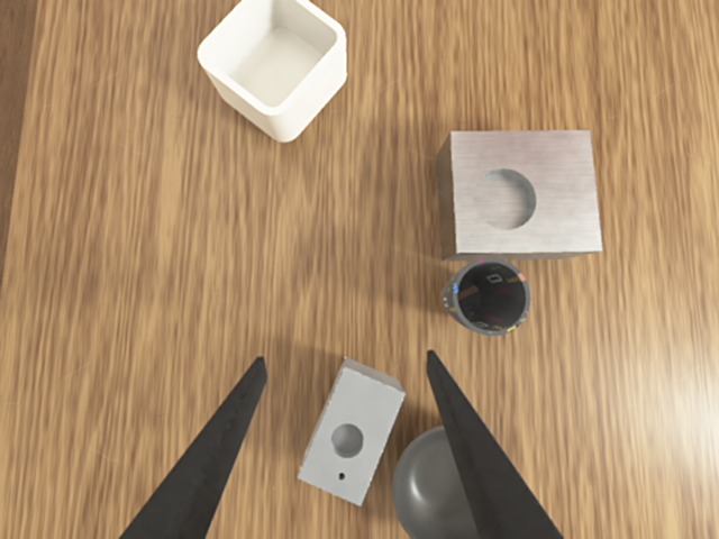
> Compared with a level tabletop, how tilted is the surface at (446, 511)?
26°
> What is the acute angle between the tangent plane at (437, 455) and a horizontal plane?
0°
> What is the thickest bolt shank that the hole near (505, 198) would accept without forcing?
0.05m
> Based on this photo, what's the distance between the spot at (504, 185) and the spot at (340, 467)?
0.24m
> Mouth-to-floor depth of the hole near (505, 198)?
0.01m
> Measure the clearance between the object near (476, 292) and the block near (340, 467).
0.06m
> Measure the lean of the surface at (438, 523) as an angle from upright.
44°
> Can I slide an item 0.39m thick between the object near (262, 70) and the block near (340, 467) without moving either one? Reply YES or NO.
NO
